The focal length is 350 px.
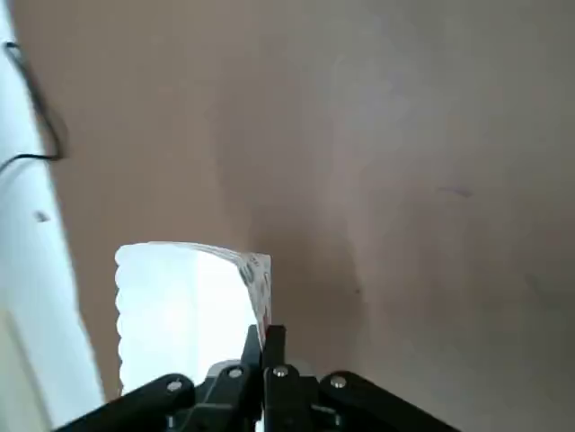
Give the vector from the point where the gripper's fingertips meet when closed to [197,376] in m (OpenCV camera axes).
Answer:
(-0.041, 0.031, 0.031)

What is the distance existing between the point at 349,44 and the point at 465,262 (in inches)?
6.56

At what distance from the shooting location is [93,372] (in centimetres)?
37.7

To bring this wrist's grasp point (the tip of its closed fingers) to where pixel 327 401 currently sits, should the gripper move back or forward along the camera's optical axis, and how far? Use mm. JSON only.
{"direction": "back", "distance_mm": 56}

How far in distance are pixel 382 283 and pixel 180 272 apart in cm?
14.4

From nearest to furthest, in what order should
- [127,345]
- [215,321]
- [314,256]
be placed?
[215,321], [127,345], [314,256]

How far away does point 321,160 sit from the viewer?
0.835 feet

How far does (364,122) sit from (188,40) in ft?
0.517

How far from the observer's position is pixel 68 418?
406 millimetres

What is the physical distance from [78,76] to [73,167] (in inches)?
3.41

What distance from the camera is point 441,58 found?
8.63 inches

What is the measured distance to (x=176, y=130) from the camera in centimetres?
29.3

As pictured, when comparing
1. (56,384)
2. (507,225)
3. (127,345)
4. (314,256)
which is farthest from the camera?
(56,384)

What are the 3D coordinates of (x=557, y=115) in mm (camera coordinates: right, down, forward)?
(158, -60, 203)

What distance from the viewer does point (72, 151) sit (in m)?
0.338

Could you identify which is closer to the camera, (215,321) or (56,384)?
(215,321)

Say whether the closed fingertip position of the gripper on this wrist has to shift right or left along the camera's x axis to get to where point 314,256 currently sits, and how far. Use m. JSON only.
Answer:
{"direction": "right", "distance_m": 0.029}

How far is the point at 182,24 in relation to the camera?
277 millimetres

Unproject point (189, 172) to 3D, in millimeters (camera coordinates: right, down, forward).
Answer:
(-84, -38, 295)

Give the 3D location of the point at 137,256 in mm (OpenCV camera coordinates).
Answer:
(-83, 21, 189)

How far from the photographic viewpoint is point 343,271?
0.261 metres

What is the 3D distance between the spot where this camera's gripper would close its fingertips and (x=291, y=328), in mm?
133

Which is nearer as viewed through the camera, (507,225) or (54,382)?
(507,225)

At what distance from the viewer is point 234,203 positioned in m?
0.284

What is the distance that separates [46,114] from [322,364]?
1.156 ft

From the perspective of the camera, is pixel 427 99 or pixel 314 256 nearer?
pixel 427 99

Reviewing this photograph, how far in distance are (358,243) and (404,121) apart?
90mm
